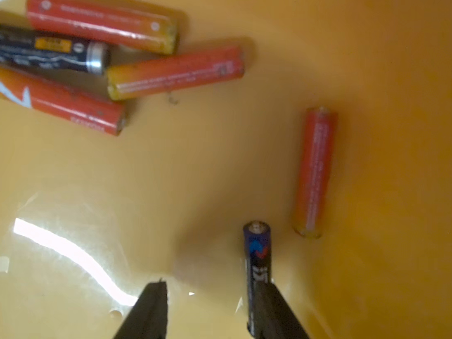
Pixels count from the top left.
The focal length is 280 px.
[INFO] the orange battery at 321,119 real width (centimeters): 1.1
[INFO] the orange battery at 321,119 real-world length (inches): 1.8
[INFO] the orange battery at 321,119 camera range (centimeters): 9.6
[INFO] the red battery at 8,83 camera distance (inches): 3.3
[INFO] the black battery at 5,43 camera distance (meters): 0.081
